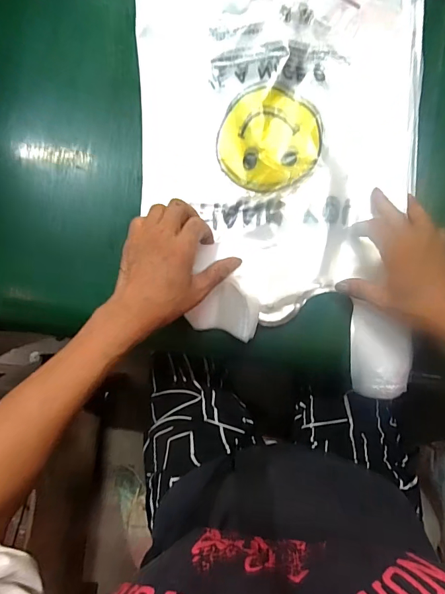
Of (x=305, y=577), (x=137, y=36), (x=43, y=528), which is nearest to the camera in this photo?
(x=305, y=577)

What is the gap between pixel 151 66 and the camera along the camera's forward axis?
0.452 metres

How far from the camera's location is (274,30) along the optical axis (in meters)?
0.413

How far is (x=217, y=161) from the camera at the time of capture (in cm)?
43.9

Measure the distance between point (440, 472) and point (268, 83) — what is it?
25.10 inches

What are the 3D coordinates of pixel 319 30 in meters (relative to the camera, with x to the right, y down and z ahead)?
(0.107, -0.286, 0.413)

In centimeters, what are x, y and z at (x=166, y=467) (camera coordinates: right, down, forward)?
(-7.5, 23.6, 50.1)

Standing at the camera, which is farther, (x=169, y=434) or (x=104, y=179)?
(x=169, y=434)

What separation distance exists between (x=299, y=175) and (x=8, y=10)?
0.396 m

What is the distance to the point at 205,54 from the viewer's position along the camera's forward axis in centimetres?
43.9

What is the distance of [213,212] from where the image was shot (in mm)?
438

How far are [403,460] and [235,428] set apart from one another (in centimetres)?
24.0

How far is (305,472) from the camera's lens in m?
0.396

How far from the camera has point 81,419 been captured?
2.939 feet

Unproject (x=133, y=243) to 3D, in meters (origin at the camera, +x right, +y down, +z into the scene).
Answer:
(-0.085, -0.051, 0.380)

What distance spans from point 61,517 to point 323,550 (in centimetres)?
79.6

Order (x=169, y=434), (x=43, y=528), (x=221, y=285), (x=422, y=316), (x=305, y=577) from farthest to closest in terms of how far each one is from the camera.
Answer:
(x=43, y=528) > (x=169, y=434) > (x=221, y=285) > (x=422, y=316) > (x=305, y=577)

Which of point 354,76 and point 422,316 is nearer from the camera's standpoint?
point 422,316

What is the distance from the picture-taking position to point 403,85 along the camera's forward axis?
41.2 cm

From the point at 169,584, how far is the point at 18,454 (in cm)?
15.0

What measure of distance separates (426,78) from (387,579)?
50.0cm

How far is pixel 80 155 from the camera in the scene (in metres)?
0.470

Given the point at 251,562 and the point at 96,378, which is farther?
the point at 96,378
